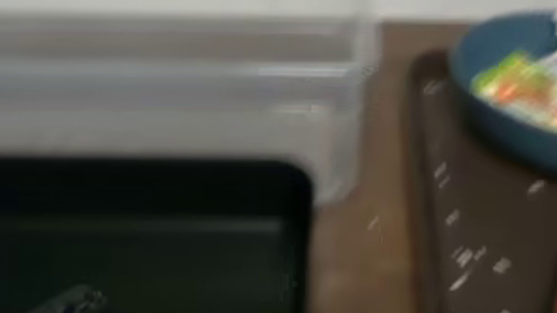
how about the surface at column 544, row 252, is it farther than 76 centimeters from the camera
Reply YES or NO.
NO.

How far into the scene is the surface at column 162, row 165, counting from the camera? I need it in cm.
About 35.2 centimeters.

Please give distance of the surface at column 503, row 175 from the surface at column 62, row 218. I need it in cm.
That's roughly 26.8 centimeters.

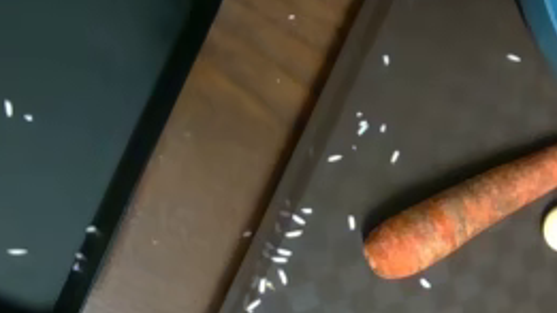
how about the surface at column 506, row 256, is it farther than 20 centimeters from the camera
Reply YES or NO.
YES.

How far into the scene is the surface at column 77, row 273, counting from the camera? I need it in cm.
About 28.8 centimeters.

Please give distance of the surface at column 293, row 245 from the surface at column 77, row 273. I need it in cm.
That's roughly 9.2 centimeters.

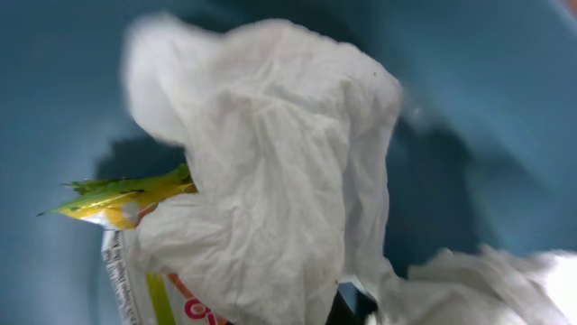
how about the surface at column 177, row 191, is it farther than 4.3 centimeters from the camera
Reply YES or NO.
YES.

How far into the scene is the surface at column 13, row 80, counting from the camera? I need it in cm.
About 9.3 centimeters.

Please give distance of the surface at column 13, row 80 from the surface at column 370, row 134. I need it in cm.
That's roughly 12.1 centimeters.

